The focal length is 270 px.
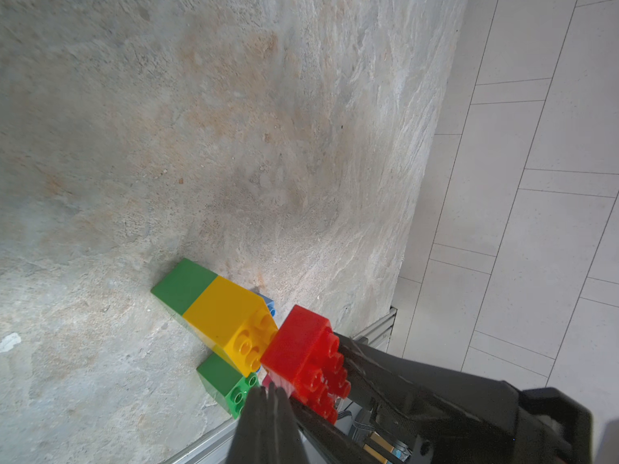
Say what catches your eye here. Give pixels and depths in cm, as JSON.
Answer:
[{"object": "red brick", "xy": [307, 354], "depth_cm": 11.7}, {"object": "green base brick", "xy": [182, 283], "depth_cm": 15.6}, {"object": "yellow brick", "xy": [236, 320], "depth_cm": 12.8}]

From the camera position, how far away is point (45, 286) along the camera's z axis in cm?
11.2

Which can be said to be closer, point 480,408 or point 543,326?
point 480,408

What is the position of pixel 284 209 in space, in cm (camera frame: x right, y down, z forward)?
(-2.6, -1.9, 25.8)

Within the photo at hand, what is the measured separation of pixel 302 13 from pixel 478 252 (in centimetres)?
60.6

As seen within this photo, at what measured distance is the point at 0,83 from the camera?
0.090 metres

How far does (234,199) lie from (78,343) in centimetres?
12.7

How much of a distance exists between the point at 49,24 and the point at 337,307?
393 millimetres

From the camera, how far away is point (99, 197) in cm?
12.5

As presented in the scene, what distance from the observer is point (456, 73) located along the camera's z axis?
0.664 m

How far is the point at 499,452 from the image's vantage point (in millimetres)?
121

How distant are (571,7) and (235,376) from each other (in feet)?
2.638

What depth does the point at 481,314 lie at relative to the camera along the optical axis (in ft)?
2.165

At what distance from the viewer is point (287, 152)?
0.243 m

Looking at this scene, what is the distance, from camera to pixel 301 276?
1.014 feet

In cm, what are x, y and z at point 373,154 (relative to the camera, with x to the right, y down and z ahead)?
(8.5, -10.0, 40.3)

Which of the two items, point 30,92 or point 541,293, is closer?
point 30,92

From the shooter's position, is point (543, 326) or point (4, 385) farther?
point (543, 326)
